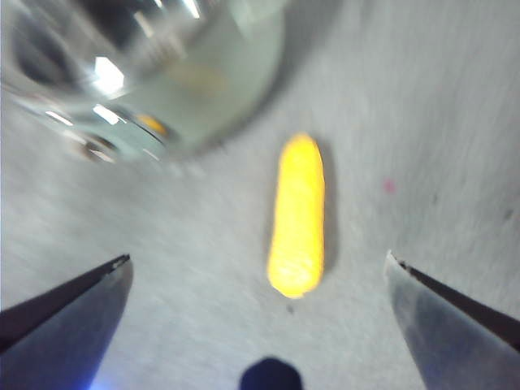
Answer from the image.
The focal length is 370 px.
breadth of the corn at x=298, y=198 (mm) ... 39
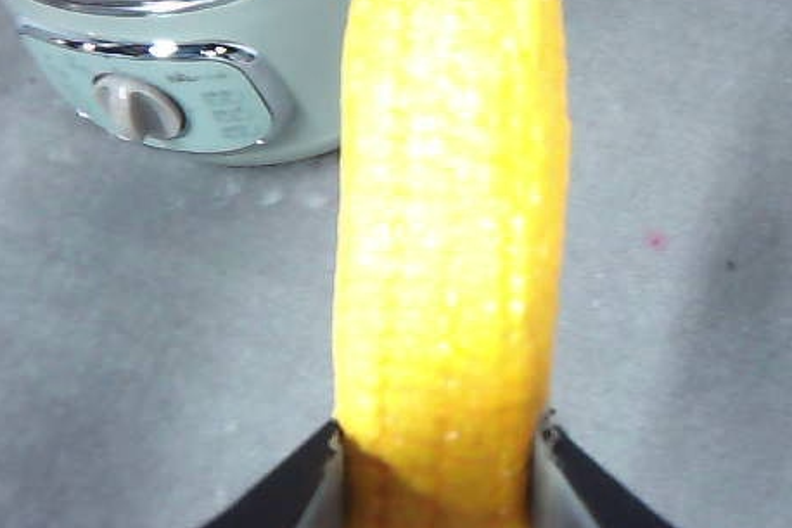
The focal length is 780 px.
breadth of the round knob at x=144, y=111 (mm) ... 34
